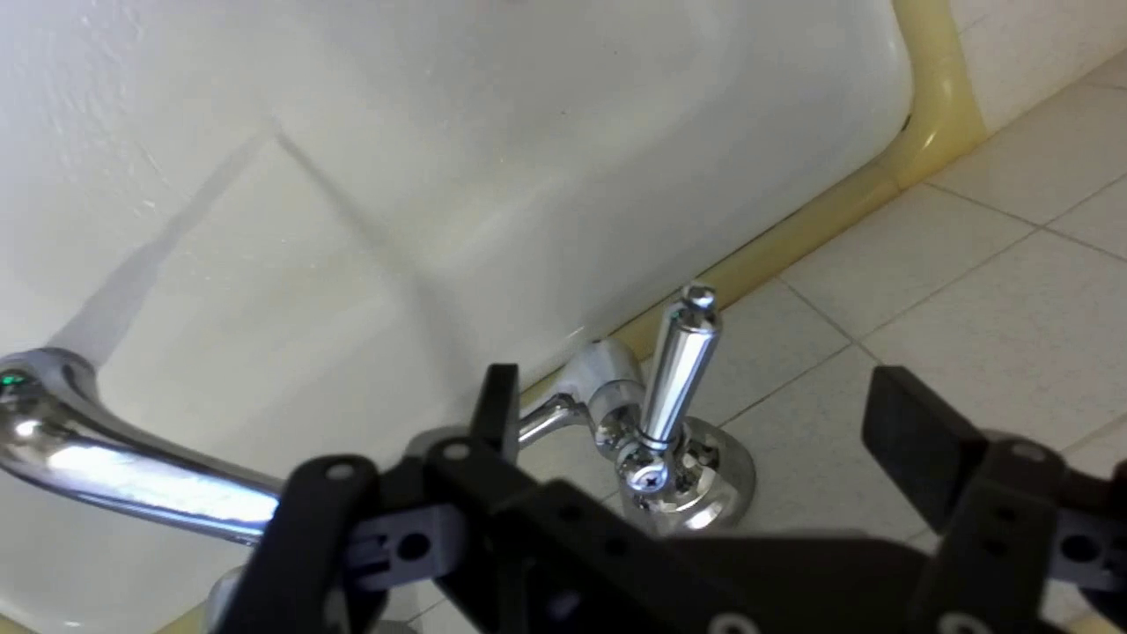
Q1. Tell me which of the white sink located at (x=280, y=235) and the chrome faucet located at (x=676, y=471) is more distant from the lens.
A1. The white sink

